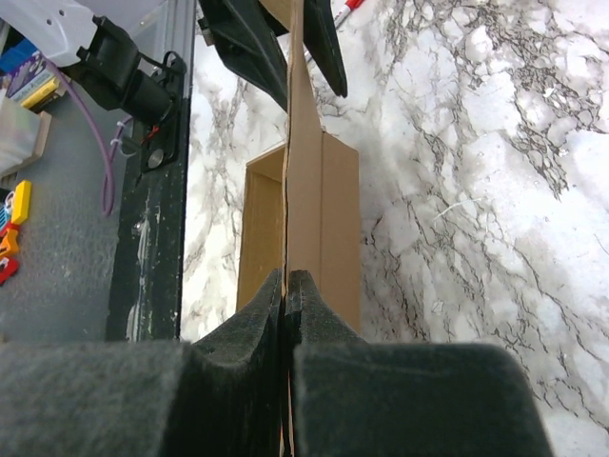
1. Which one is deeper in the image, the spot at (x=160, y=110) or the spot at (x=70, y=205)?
the spot at (x=70, y=205)
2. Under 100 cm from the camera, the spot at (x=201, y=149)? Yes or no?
yes
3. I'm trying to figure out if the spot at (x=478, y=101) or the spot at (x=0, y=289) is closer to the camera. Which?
the spot at (x=478, y=101)
